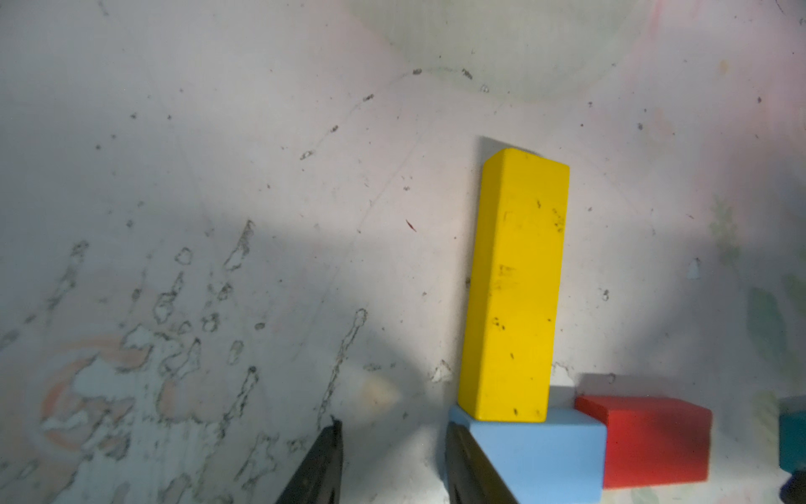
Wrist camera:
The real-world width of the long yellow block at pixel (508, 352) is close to 1.3 in.
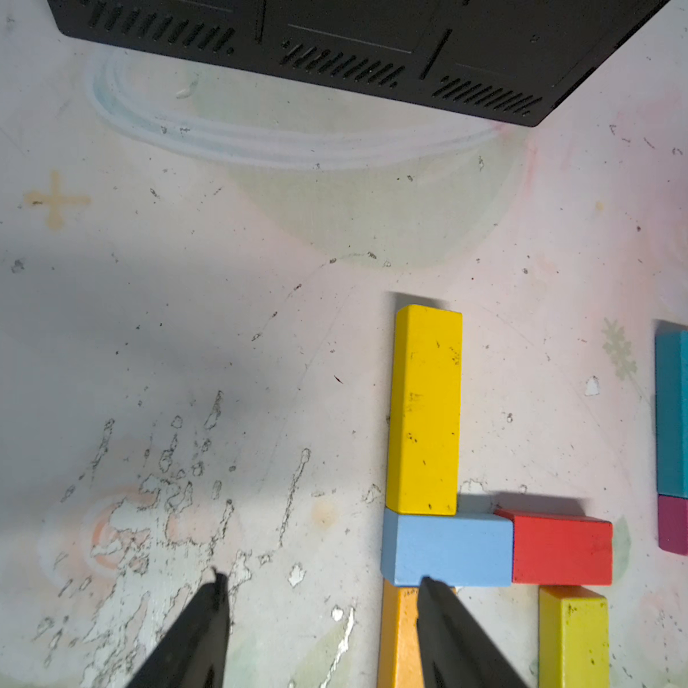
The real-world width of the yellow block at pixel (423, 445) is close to 1.3 in.
